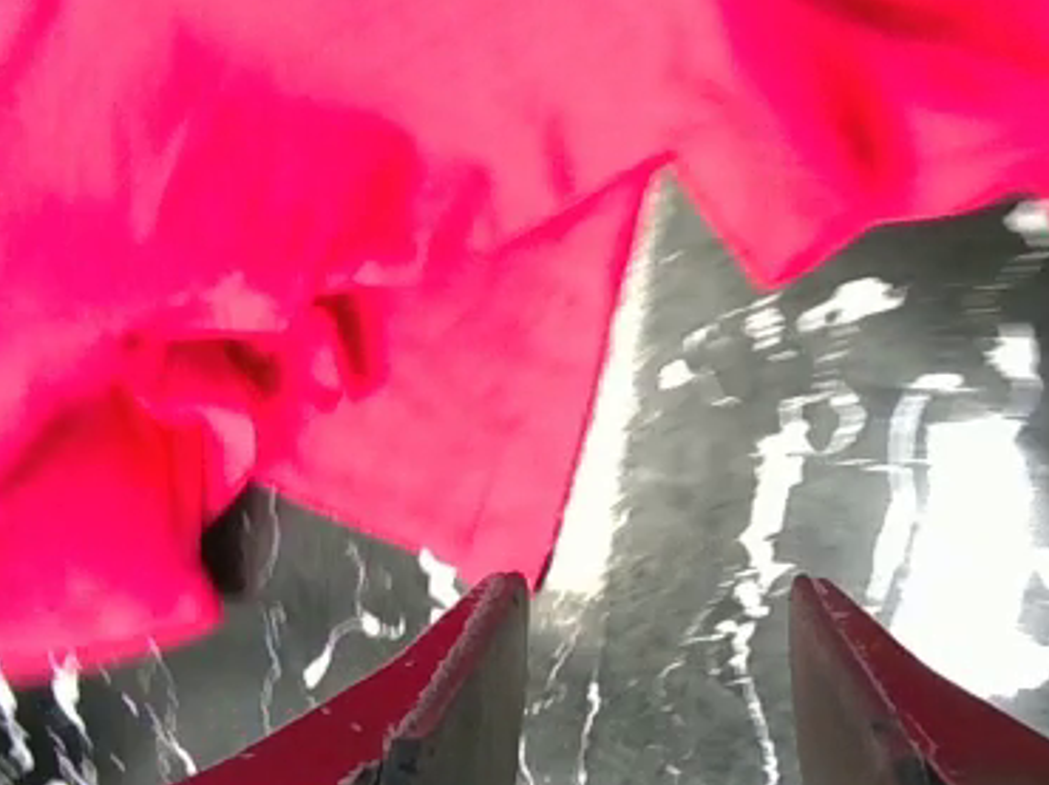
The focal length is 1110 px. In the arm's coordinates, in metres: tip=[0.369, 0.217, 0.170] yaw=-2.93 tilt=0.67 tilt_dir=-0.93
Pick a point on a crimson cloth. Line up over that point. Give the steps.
Crimson cloth: pixel (216, 117)
Spot straight below the gripper: (846, 377)
Offset right in the picture ≈ -0.150 m
Offset up in the picture ≈ 0.067 m
Picture right, in the arm's axes = (cos(yaw), sin(yaw)) = (cos(-2.93), sin(-2.93)) = (-0.978, -0.210)
Picture up, in the arm's axes = (-sin(yaw), cos(yaw)) = (0.210, -0.978)
Move = offset right × picture right + offset up × picture up = -0.150 × (-0.978, -0.210) + 0.067 × (0.210, -0.978) = (0.161, -0.034) m
New position = tip + move = (0.369, 0.217) + (0.161, -0.034) = (0.530, 0.183) m
Distance to move = √(0.161² + (-0.034)²) = 0.165 m
Lined up before the move (within 0.02 m)? 0.165 ≥ 0.02, so no
